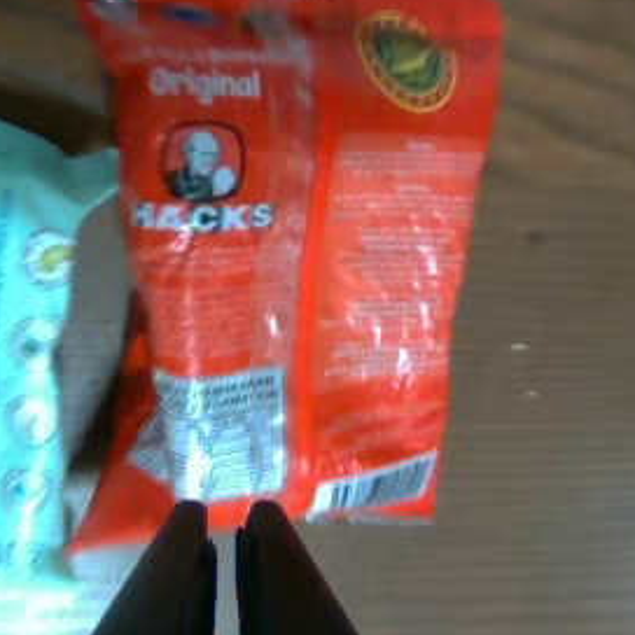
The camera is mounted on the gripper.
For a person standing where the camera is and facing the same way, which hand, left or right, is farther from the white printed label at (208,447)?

right

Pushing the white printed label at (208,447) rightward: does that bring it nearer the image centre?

yes

